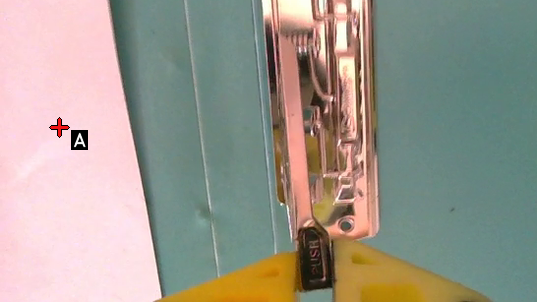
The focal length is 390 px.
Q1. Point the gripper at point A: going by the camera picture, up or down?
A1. Up

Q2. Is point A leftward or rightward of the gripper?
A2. Left

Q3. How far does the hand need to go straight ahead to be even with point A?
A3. Around 35 mm

